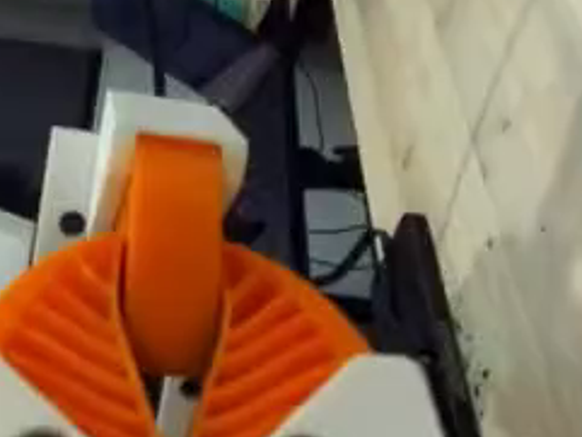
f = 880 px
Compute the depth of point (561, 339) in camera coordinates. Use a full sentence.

From the viewpoint of this photo, point (561, 339) is 13.6 inches away.

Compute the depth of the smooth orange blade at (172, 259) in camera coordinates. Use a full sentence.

From the viewpoint of this photo, the smooth orange blade at (172, 259) is 5.7 inches away.

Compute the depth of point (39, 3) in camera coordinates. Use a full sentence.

From the viewpoint of this photo, point (39, 3) is 116.1 inches away.

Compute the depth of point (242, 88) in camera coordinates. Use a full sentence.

From the viewpoint of this photo, point (242, 88) is 38.9 inches away.

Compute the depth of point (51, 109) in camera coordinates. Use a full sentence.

From the viewpoint of this photo, point (51, 109) is 114.0 inches away.

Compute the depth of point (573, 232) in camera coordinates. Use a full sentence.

From the viewpoint of this photo, point (573, 232) is 13.7 inches away.

